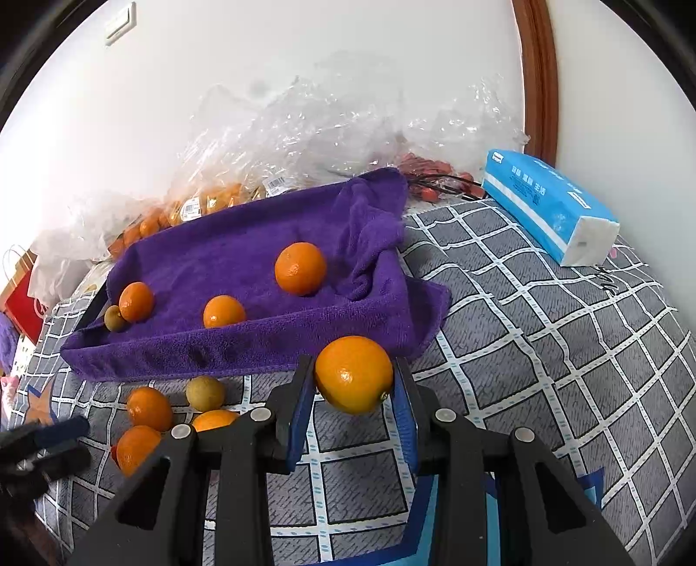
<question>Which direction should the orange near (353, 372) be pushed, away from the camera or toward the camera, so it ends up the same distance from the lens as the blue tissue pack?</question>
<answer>Away from the camera</answer>
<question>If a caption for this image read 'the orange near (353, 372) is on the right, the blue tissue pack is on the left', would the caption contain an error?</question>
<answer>Yes</answer>
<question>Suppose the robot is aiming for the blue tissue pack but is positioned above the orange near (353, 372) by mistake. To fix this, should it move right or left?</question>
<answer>Right</answer>
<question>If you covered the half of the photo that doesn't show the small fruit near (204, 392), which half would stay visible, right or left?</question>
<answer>Left</answer>
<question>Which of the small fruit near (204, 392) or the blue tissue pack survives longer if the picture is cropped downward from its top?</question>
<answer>The small fruit</answer>
